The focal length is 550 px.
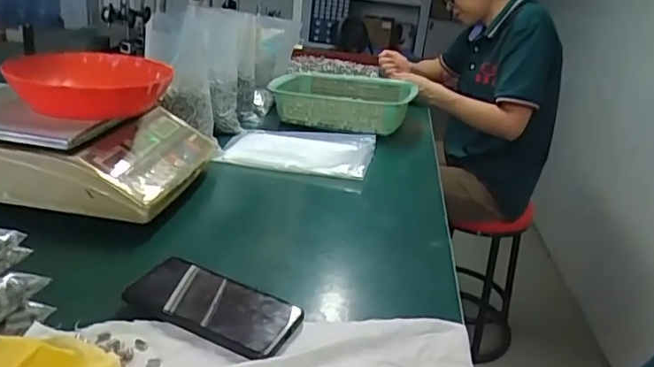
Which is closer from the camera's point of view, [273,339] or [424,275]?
[273,339]

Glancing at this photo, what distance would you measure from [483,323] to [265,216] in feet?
3.60

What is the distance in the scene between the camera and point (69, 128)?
26.33 inches

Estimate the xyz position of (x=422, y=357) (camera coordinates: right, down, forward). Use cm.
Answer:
(8.6, 15.6, 49.2)

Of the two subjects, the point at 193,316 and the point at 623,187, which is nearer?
the point at 193,316

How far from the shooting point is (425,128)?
1.42m

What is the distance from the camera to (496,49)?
1.32 meters

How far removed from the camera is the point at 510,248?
1570 millimetres

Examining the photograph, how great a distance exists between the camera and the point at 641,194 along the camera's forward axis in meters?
1.61

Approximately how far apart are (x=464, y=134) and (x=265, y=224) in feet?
2.63

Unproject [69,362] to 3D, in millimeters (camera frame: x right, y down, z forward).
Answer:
(-195, 135, 415)

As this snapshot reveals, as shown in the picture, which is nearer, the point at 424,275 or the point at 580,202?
the point at 424,275

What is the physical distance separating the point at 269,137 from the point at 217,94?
0.12 meters

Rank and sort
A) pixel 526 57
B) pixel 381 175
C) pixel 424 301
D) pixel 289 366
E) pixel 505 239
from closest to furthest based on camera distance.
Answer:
pixel 289 366 < pixel 424 301 < pixel 381 175 < pixel 526 57 < pixel 505 239

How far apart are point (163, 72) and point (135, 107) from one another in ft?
0.20

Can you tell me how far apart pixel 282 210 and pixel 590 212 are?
1.14 m

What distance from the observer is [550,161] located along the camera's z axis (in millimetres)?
1465

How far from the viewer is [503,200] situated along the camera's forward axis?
1.54 m

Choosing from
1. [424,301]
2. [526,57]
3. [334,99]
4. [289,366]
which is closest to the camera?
[289,366]

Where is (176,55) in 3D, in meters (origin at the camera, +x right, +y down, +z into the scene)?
(-0.268, -0.228, 0.974)

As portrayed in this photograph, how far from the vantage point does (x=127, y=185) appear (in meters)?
0.64

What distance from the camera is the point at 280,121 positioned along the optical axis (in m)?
1.14

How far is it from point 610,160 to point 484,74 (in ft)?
1.56
